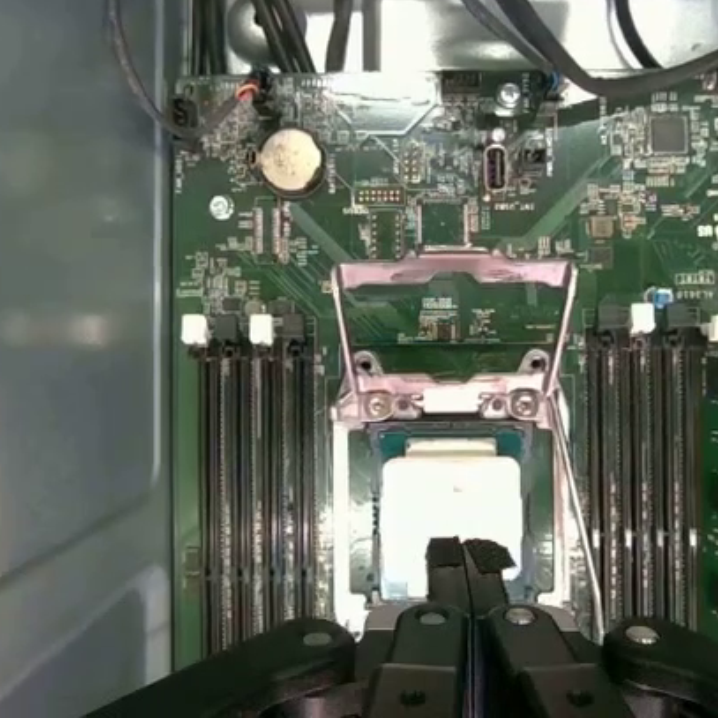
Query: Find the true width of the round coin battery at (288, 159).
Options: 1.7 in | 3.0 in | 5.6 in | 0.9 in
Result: 0.9 in
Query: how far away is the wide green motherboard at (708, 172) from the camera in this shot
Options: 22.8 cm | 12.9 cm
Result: 22.8 cm
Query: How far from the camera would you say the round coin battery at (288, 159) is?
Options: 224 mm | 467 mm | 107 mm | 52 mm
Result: 224 mm
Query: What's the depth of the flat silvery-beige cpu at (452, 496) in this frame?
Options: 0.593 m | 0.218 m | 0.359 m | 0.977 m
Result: 0.218 m
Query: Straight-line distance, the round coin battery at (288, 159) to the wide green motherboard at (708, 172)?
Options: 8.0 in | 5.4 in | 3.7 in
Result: 5.4 in
